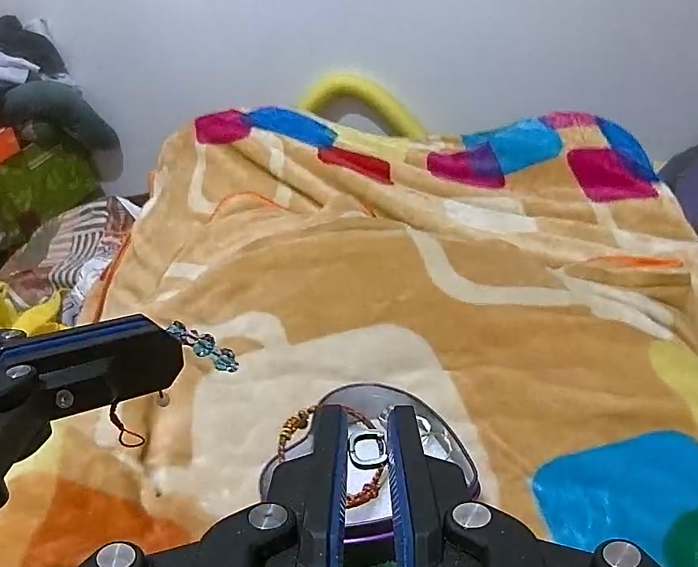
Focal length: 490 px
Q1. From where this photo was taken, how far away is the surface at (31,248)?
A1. 1092mm.

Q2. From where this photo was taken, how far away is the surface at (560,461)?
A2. 227mm.

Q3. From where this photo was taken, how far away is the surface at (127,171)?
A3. 1730mm.

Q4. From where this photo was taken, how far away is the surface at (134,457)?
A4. 267mm.

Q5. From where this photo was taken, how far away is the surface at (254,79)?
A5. 1426mm.

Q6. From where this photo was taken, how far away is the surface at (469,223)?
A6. 569mm.

